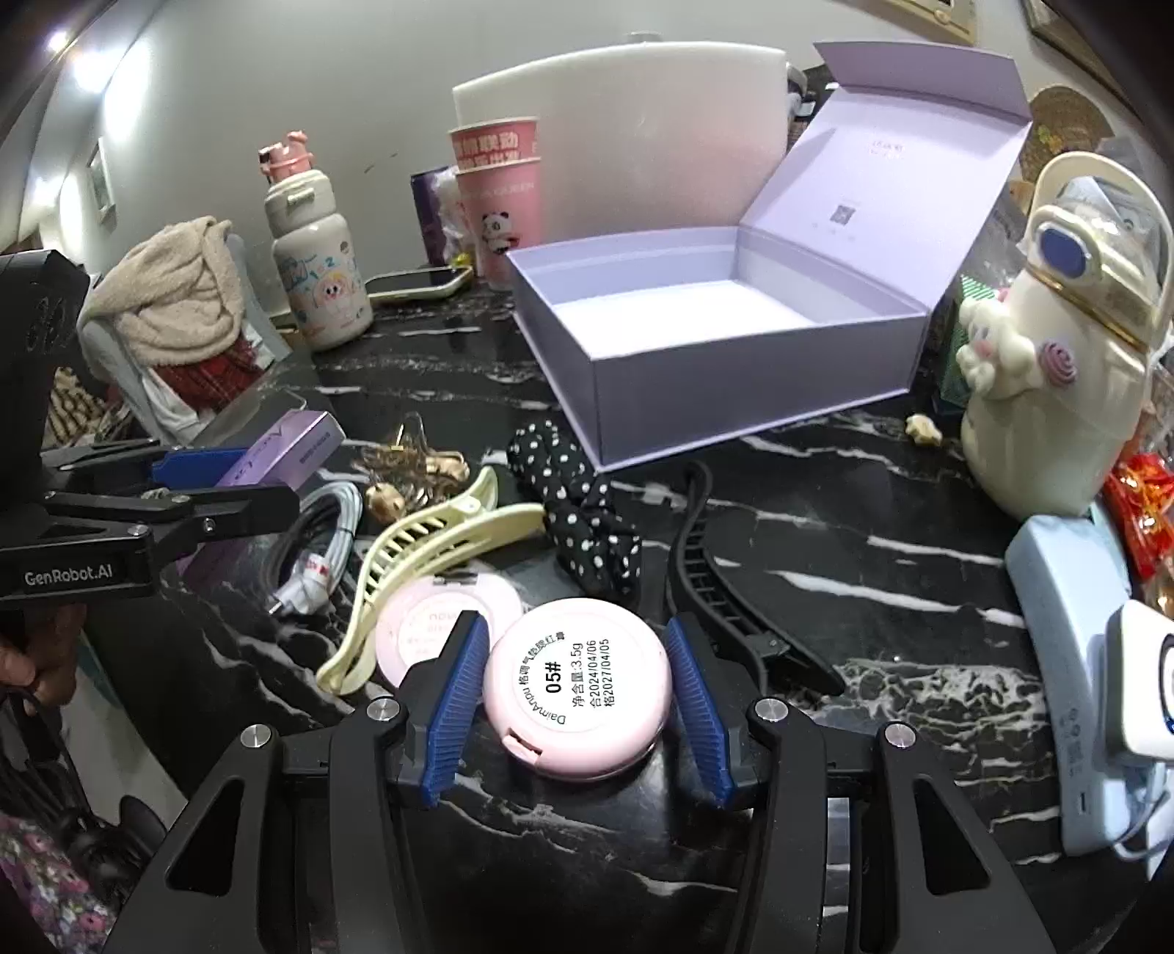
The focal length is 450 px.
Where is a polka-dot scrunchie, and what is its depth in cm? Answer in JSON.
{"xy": [580, 514], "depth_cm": 16.1}
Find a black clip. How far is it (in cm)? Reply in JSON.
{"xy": [727, 610], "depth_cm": 13.2}
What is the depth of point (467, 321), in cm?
37.2
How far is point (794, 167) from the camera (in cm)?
29.6
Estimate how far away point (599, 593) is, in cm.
15.0
